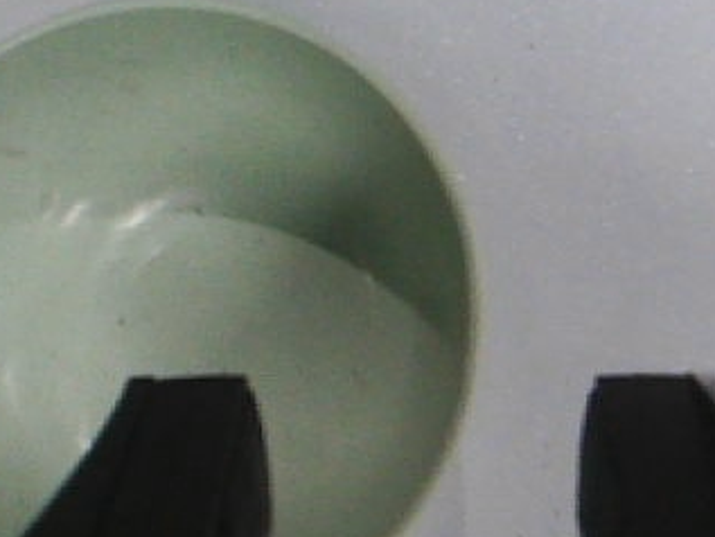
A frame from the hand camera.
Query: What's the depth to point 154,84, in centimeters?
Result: Approximately 24.7 centimeters
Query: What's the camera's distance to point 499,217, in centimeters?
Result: Approximately 26.4 centimeters
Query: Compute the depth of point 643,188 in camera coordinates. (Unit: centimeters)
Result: Approximately 26.0 centimeters
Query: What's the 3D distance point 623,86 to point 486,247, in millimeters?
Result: Approximately 51 millimeters
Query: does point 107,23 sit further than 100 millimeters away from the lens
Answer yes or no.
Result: Yes
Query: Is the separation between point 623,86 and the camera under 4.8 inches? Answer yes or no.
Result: No
